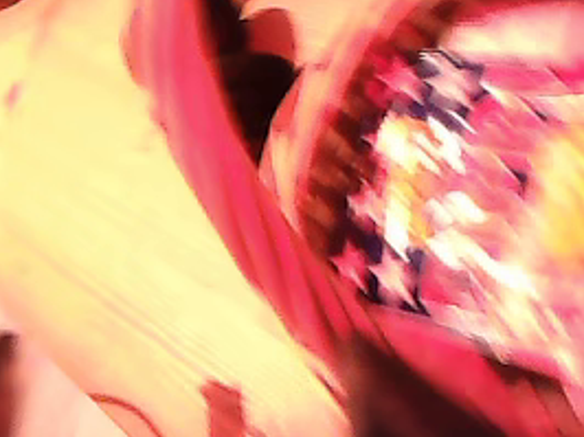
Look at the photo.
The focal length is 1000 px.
* **the spot at (102, 258) camera depth:** 58.5 cm
* **direct distance the spot at (277, 345)–the spot at (376, 356):** 35.9 cm
* **depth at the spot at (53, 172):** 64.7 cm
* **straight-line distance the spot at (53, 172) to the spot at (141, 304):** 14.4 cm
* **distant one of the spot at (128, 315), the spot at (277, 345):** the spot at (128, 315)
* **camera range to the spot at (141, 304):** 55.0 cm
* **nearer of the spot at (132, 304) and the spot at (376, 356):** the spot at (376, 356)
